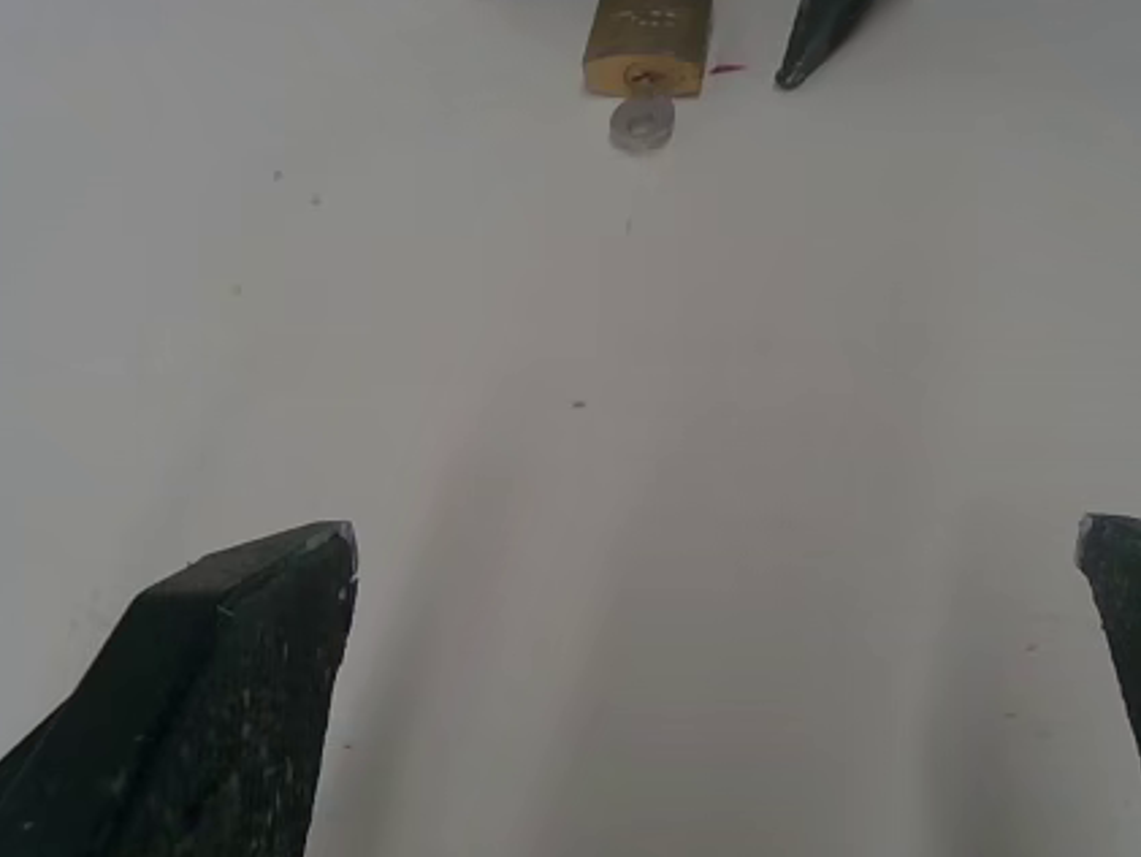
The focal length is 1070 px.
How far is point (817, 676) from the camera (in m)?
0.146
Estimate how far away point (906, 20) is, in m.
0.211
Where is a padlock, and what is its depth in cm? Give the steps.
Pixel: (649, 31)
Opposite edges: (592, 23), (711, 23)
Size in the image = 711 − 592 = 119 px
Actual size ≈ 2.3 cm
Depth = focal length × actual size / size in the image = 1070 × 2.3 / 119 = 20.7 cm
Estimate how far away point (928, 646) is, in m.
0.146
